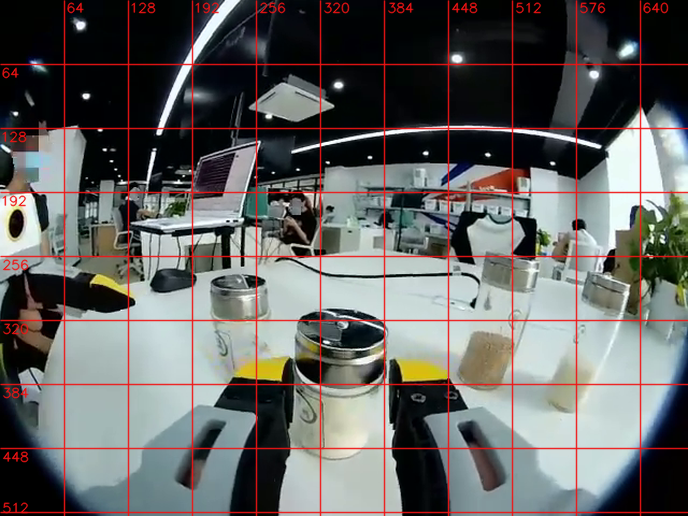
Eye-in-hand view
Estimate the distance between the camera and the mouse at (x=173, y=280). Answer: 329 mm.
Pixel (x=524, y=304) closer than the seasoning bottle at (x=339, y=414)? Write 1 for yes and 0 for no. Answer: 0
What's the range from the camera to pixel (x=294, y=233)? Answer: 2473 mm.
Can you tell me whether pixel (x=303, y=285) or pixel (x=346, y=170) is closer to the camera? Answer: Pixel (x=303, y=285).
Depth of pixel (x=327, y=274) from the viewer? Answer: 541 mm.
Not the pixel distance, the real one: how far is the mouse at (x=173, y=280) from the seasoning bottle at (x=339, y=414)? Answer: 391 mm.
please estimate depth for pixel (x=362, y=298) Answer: 402 mm.
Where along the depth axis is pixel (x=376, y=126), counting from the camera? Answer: 3943 mm.
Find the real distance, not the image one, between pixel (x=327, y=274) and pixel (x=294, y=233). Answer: 2019 mm.
